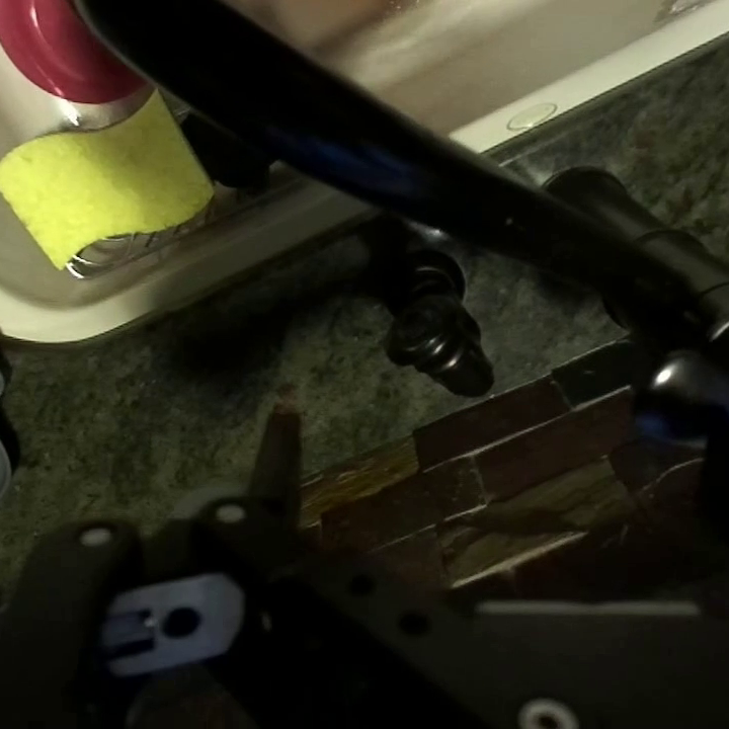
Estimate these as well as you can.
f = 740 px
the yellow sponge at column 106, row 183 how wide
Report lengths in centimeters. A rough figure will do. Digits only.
6
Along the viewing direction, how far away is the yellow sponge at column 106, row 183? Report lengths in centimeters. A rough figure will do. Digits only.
46
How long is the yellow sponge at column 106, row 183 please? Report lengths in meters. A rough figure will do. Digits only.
0.11
